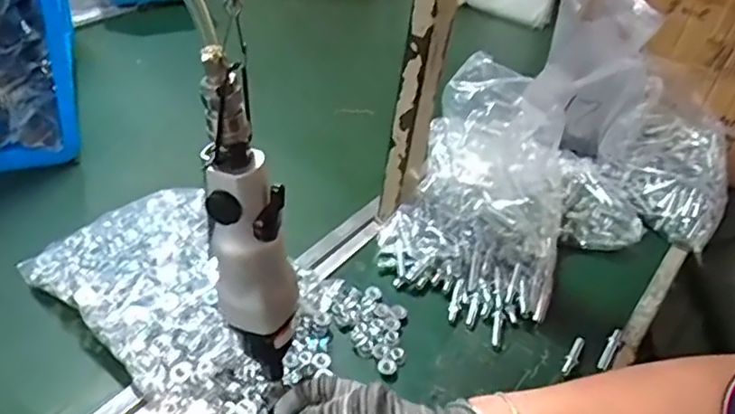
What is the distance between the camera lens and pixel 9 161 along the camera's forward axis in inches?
27.65

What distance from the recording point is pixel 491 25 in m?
1.31

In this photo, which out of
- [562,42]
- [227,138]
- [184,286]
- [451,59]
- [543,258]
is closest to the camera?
[227,138]

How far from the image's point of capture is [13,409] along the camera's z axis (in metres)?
0.49

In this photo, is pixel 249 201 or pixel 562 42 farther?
pixel 562 42

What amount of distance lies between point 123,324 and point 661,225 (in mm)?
616

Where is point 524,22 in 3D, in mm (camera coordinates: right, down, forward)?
(324, -382, 1271)

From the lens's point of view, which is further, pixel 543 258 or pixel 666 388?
pixel 543 258

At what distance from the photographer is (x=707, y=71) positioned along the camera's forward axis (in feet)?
2.58

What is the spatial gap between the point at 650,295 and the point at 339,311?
0.35 metres

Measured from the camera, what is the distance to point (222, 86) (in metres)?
0.33

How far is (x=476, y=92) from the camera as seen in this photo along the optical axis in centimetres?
65.6

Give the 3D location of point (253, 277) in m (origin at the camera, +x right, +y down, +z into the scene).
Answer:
(-0.074, 0.045, 0.400)

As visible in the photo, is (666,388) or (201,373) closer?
(666,388)

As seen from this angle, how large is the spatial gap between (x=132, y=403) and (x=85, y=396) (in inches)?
1.67

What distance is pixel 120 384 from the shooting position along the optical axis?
515 millimetres

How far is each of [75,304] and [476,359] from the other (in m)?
0.37

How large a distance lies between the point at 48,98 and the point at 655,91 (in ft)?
2.37

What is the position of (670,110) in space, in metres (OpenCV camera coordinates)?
(0.390, -0.124, 0.792)

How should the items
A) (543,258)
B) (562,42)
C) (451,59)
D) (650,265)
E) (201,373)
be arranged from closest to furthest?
(201,373), (543,258), (650,265), (562,42), (451,59)

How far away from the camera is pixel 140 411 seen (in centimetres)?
49.0

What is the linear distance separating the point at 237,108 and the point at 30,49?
51.9 cm

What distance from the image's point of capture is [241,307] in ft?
1.37
